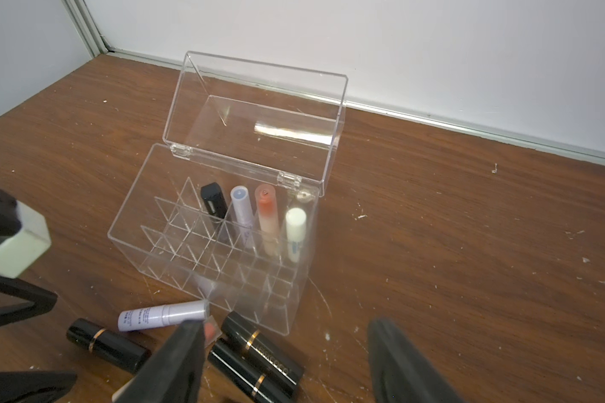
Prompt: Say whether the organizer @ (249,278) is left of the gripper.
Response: yes

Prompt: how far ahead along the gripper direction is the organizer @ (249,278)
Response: 16.4 cm

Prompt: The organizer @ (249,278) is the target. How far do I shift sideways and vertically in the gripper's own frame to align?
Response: left: 2.6 cm, down: 14.9 cm

